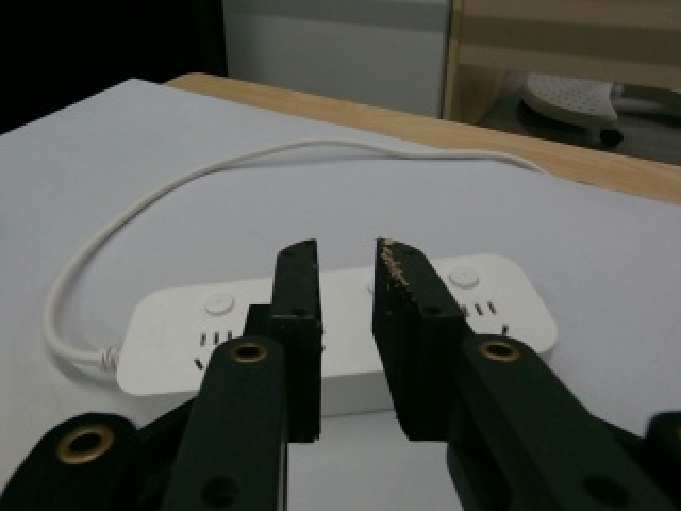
Q: From where the camera sits, does the spot at pixel [233, 286] lie nearer than the spot at pixel [384, 30]? (Y/N)
A: Y.
Q: How distant is the spot at pixel [54, 150] from the spot at pixel [496, 62]? Use a full sentence.
A: Taking depth into account, the spot at pixel [496, 62] and the spot at pixel [54, 150] are 1186 mm apart.
Q: Taking the spot at pixel [54, 150] as the closer one, how much farther is the spot at pixel [473, 39]? Use a full sentence.
A: The range offset of the spot at pixel [473, 39] beyond the spot at pixel [54, 150] is 838 mm.
Q: Compute the depth of the spot at pixel [496, 62] in camera coordinates. Use a full sentence.
A: Looking through the camera, the spot at pixel [496, 62] is about 1300 mm away.
Q: What depth does the camera see the spot at pixel [69, 416] at? Use a full sentence.
A: In camera coordinates, the spot at pixel [69, 416] has a depth of 217 mm.
Q: What is the depth value of the spot at pixel [73, 399]? Use a full sentence.
A: The camera sees the spot at pixel [73, 399] at a depth of 224 mm.
